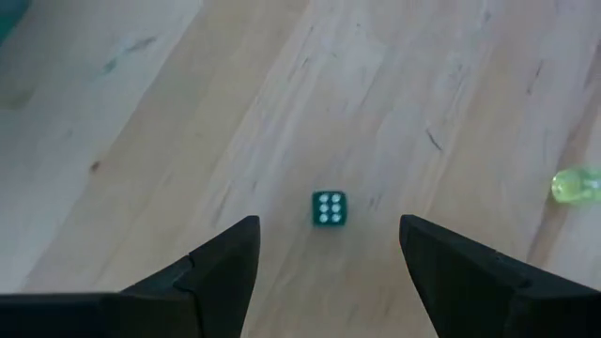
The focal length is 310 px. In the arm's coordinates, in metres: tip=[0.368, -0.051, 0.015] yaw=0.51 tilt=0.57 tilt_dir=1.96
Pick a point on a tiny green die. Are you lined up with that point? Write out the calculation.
Tiny green die: at (329, 207)
Where the gripper would land: (326, 226)
Gap right in the image ≈ 0.002 m
Gap up in the image ≈ 0.008 m
Image right, in the arm's axes = (cos(yaw), sin(yaw)) = (cos(0.51), sin(0.51)) = (0.873, 0.488)
Image up, in the arm's axes = (-sin(yaw), cos(yaw)) = (-0.488, 0.873)
Move = gap right × image right + gap up × image up = 0.002 × (0.873, 0.488) + 0.008 × (-0.488, 0.873) = (-0.002, 0.008) m
Target = tip + move = (0.368, -0.051) + (-0.002, 0.008) = (0.366, -0.043) m
Distance to move = √((-0.002)² + 0.008²) = 0.008 m
Lined up (within 0.02 m)? 0.008 < 0.02, so yes
